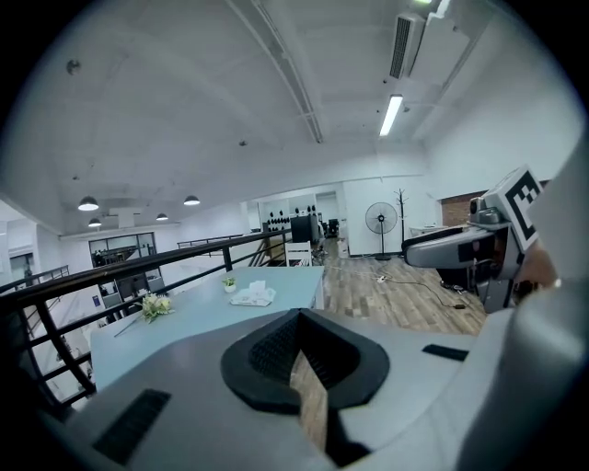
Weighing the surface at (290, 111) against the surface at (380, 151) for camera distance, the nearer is the surface at (290, 111).
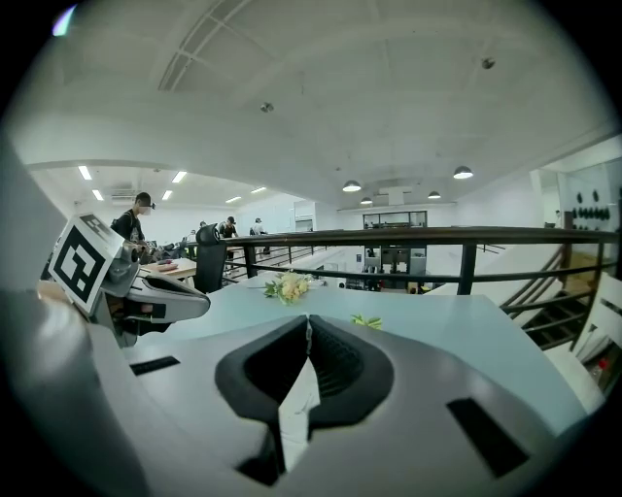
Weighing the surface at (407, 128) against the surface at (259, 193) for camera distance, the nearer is the surface at (407, 128).
